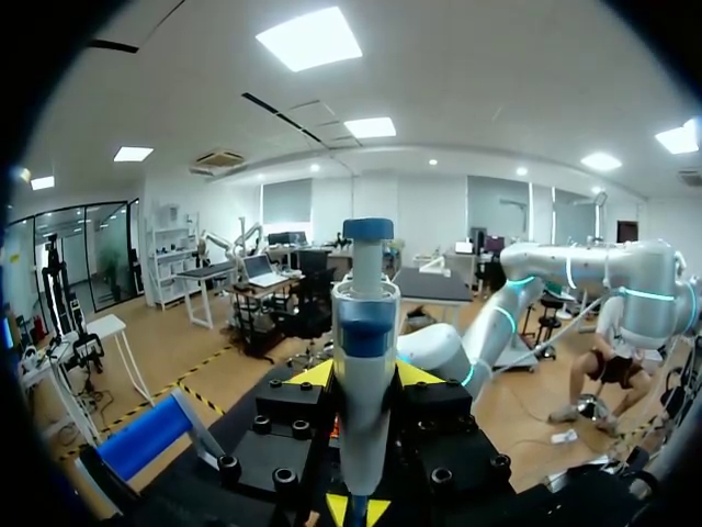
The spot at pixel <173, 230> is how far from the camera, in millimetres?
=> 3362 millimetres
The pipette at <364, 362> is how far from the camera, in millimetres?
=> 79 millimetres
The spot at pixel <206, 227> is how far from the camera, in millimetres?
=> 4369 millimetres
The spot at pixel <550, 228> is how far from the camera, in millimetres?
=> 4259 millimetres
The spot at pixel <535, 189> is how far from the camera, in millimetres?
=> 4176 millimetres
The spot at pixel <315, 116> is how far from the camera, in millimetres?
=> 2252 millimetres
